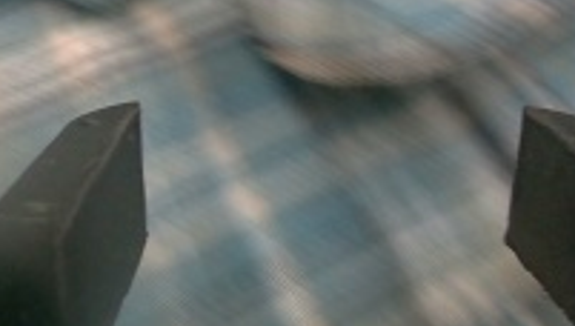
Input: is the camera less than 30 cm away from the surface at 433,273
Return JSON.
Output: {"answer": true}
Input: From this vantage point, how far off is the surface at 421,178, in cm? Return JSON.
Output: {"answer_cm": 13.5}
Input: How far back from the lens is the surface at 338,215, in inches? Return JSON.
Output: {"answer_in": 5.2}
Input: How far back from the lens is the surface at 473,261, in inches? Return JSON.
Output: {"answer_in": 5.0}
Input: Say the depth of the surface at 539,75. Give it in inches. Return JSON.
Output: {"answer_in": 5.7}
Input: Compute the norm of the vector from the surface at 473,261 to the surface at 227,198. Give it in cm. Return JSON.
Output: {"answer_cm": 5.1}
